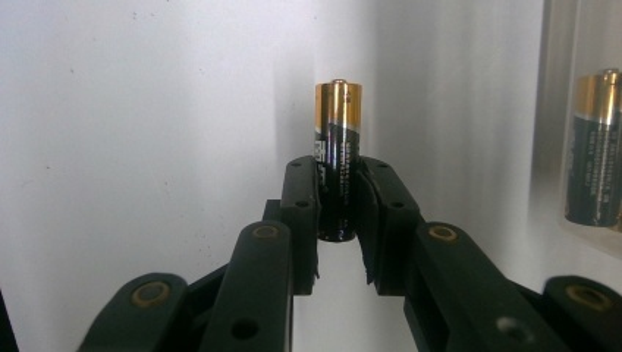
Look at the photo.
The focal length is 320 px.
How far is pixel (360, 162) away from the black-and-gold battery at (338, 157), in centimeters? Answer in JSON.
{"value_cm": 1.6}
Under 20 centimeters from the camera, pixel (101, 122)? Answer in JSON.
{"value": true}
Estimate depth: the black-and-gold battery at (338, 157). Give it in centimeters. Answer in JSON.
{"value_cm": 8.5}
